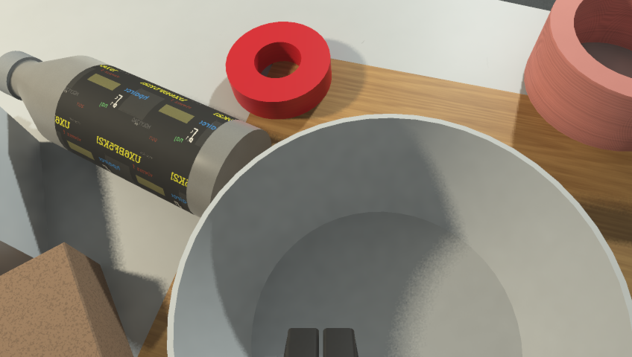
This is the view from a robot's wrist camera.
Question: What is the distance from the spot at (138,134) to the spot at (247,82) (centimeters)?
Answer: 8.7

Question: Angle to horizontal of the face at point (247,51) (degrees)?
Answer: 0

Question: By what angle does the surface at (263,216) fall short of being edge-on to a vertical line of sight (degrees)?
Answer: 13

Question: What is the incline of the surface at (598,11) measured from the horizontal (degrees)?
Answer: 90

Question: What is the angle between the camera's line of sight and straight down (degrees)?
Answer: 28

